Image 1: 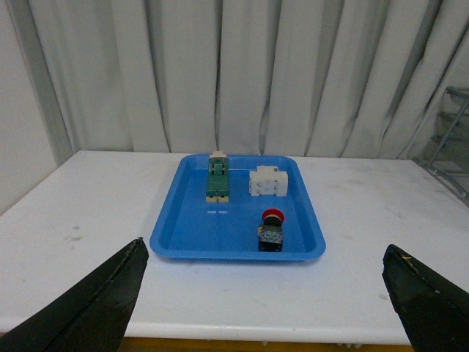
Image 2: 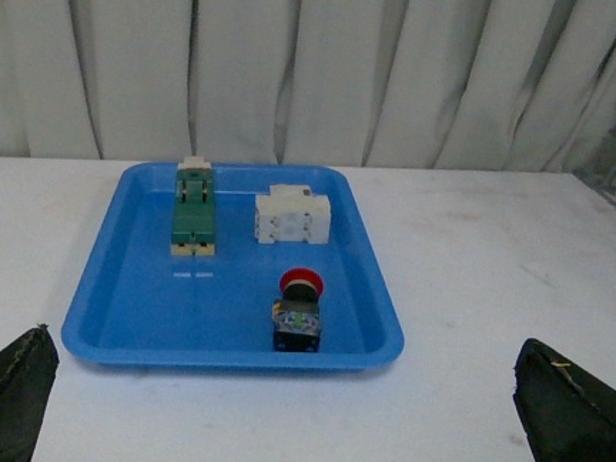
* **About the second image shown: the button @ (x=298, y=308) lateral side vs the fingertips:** right
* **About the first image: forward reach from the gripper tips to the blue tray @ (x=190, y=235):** 30.4 cm
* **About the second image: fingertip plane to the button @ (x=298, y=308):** 27.8 cm
